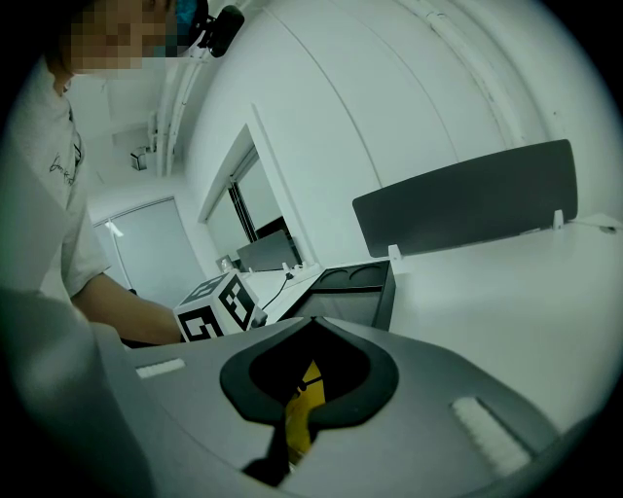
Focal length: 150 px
Say whether pixel (x=392, y=208) sits closer to the lens than pixel (x=407, y=325) does. Reply YES or NO. NO.
Find the depth of pixel (x=376, y=297). 268 mm.
Which of pixel (x=409, y=181) or pixel (x=345, y=145) is the shorter distance from the camera? Pixel (x=409, y=181).
From the camera, how far is pixel (x=444, y=296)? 243 mm.
How far is pixel (x=360, y=274) from me, looking through this camera? 352 mm.
Any idea how far pixel (x=444, y=296) is from pixel (x=345, y=145)? 624 mm.
How far is pixel (x=407, y=325) from pixel (x=392, y=208)? 348 mm.
Measure how far pixel (x=409, y=181) and pixel (x=376, y=297) are from each other. 352 mm.
